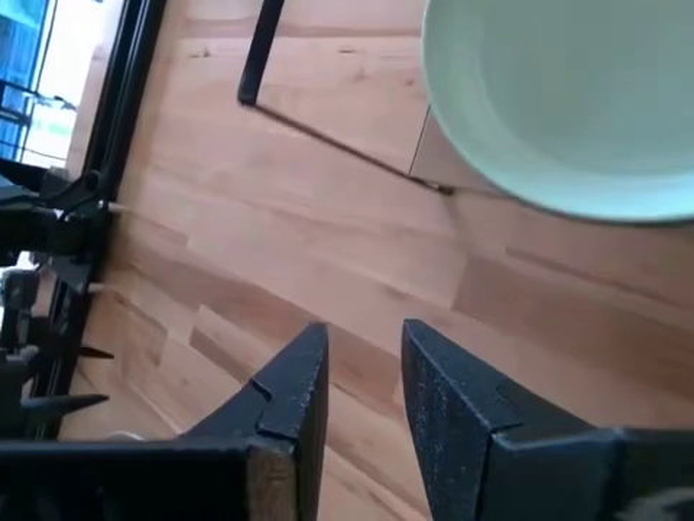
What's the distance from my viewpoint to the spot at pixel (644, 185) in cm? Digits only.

19

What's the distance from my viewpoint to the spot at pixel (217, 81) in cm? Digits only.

49

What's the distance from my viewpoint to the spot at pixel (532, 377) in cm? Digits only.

28

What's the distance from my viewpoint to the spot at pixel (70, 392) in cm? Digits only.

61

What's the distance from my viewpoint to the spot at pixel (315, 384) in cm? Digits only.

7

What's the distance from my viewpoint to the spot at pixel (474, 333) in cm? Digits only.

30

